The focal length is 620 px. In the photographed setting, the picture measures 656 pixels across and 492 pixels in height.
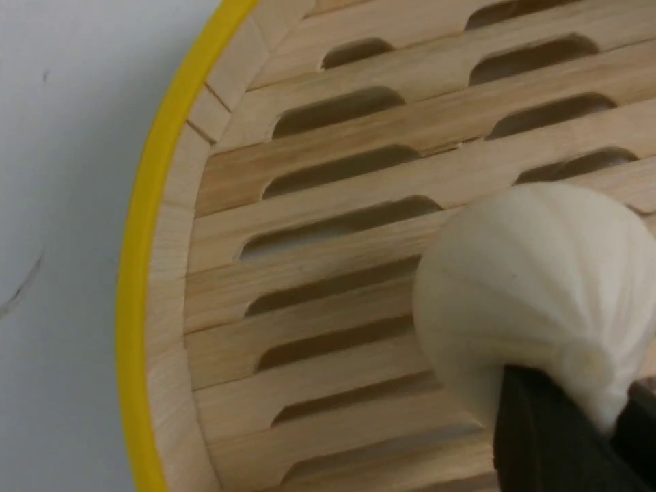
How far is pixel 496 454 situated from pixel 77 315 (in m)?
0.13

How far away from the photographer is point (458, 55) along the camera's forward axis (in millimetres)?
158

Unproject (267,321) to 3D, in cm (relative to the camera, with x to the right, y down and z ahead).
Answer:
(-1.5, 1.9, 15.0)

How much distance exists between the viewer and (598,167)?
0.518ft

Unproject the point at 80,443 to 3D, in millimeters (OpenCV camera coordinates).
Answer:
(-73, 59, 182)

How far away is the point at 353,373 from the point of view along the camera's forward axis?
14.8 cm

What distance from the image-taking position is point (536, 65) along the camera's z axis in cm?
16.0

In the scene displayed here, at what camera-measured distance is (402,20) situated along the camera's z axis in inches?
6.08

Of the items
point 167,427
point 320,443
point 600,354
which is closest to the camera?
point 600,354

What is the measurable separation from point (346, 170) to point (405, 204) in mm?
17

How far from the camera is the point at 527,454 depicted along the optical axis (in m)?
0.10

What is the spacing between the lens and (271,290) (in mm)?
151

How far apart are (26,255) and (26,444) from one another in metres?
0.06

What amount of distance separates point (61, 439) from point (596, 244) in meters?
0.16

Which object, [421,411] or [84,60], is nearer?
[421,411]

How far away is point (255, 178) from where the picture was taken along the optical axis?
0.15 meters

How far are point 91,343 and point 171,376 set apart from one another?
0.06 metres

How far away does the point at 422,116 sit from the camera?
156mm

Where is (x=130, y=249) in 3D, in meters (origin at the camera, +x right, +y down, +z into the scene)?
(-0.038, 0.001, 0.118)

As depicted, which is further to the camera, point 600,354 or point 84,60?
point 84,60

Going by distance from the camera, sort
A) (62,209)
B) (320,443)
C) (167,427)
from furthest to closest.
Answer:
1. (62,209)
2. (320,443)
3. (167,427)

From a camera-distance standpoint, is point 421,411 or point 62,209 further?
point 62,209

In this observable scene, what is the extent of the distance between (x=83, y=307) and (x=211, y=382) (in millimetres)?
60
